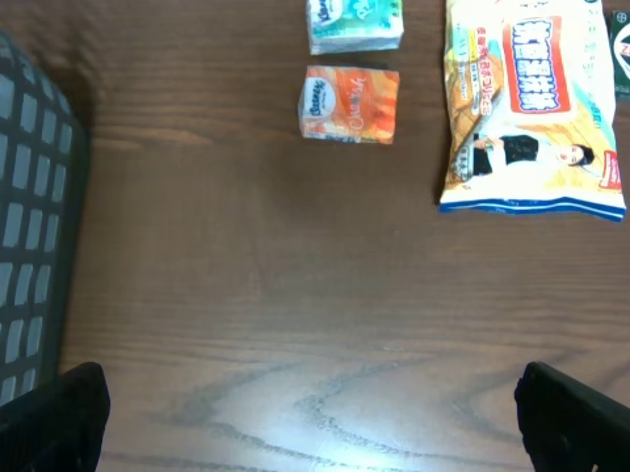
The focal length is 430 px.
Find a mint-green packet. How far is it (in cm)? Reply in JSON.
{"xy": [352, 25], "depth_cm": 32.9}
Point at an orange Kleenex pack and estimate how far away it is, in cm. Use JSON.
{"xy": [349, 93], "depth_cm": 32.5}
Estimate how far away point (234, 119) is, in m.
0.355
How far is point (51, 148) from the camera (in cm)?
28.6
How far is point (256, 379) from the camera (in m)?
0.331
